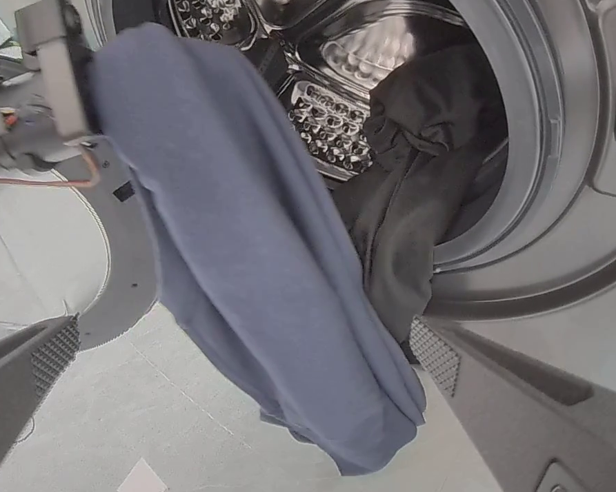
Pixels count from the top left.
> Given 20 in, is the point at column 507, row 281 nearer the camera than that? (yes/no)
yes
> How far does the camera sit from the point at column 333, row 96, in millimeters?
Looks like 529 mm.
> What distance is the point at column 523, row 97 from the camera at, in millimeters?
Estimated at 124 mm.
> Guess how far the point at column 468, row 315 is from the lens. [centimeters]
It's about 30.4 cm away.
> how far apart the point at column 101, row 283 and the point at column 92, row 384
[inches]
Best guess: 21.3 in.
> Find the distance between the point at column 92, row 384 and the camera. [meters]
0.783 m or so.
